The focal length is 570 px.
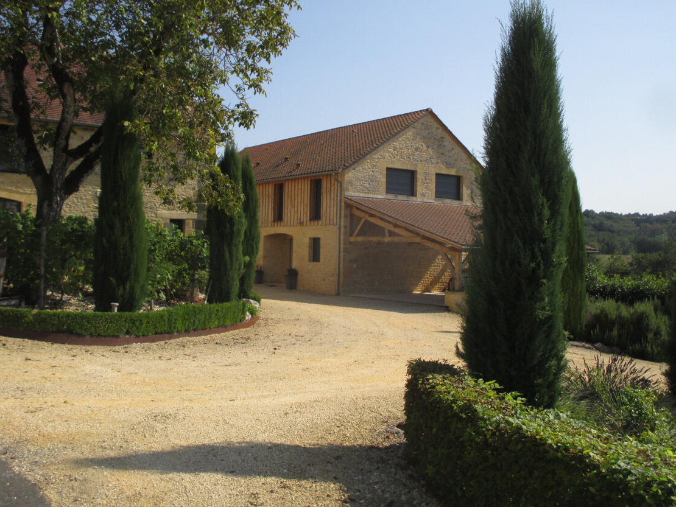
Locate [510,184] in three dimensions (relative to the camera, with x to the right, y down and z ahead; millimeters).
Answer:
(1466, -587, 4808)

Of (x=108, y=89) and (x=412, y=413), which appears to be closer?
(x=412, y=413)

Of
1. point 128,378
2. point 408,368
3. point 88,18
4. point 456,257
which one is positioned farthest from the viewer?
point 456,257

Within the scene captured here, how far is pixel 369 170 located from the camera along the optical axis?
73.4 ft

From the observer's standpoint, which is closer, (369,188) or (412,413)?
(412,413)

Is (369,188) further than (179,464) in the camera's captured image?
Yes

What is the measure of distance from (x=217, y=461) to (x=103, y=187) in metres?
7.67

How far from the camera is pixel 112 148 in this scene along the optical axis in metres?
10.6

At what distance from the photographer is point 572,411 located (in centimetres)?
482

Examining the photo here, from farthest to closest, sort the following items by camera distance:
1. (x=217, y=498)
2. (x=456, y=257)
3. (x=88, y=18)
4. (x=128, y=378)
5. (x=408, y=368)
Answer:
(x=456, y=257)
(x=88, y=18)
(x=128, y=378)
(x=408, y=368)
(x=217, y=498)

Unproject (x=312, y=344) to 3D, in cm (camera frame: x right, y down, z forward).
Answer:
(-50, 179, 1113)

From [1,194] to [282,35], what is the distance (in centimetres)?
983

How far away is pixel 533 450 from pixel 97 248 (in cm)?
941

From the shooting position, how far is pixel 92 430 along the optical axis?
5.12m

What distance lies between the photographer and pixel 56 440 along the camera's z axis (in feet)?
15.6

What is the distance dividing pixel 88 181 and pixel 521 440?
1661 cm

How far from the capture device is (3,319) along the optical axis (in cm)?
928

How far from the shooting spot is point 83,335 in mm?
9421

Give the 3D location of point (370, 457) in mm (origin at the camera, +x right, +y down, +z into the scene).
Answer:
(271, 1696, 4720)

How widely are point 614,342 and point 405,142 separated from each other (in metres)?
12.9

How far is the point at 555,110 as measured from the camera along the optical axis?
193 inches

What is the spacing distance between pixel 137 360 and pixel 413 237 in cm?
1171

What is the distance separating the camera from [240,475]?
4.24m
